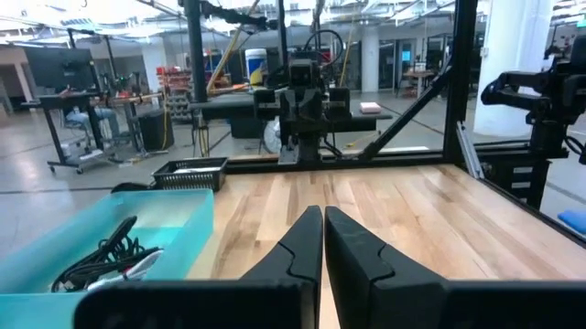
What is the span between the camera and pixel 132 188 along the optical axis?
1.961 feet

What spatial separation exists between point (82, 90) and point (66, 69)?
0.264 metres

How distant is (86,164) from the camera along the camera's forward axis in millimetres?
3384

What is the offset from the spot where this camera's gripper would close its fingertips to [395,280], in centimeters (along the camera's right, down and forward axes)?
(0.9, 0.3, -5.3)

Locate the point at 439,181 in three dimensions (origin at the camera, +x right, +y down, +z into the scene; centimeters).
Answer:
(31.6, 3.1, 64.5)

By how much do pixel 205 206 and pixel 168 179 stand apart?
9.20 inches

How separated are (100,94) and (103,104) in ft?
0.653

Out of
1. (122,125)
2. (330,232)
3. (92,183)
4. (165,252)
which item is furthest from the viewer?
(122,125)

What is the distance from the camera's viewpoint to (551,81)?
720 millimetres

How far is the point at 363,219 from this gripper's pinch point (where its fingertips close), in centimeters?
42.6

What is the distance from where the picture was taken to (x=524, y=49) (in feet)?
10.470

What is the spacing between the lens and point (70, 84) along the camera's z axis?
11.104 feet

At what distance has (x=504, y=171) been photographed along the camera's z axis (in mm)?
773

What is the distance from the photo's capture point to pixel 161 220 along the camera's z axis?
51.7 cm

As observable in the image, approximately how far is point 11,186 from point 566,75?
409.5 cm

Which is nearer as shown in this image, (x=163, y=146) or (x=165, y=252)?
(x=165, y=252)

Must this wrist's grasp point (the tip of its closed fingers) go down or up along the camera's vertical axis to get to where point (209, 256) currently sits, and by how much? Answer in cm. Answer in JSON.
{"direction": "down", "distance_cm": 11.4}

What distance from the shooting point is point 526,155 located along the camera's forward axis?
76.5 centimetres

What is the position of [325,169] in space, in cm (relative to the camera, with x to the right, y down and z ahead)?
(7.7, 0.5, 75.8)

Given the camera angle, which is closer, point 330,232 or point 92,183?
point 330,232

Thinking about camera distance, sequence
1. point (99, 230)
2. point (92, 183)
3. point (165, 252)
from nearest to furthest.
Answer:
point (165, 252) → point (99, 230) → point (92, 183)

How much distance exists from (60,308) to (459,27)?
84.0cm

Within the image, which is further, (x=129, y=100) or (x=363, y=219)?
(x=129, y=100)

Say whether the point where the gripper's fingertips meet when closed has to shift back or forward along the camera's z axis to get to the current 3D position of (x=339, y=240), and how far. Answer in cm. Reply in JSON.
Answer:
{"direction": "back", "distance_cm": 2.9}

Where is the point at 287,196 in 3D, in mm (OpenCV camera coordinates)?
(-17, 61, 616)

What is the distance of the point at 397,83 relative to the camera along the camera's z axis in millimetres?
4569

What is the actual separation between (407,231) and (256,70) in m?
1.231
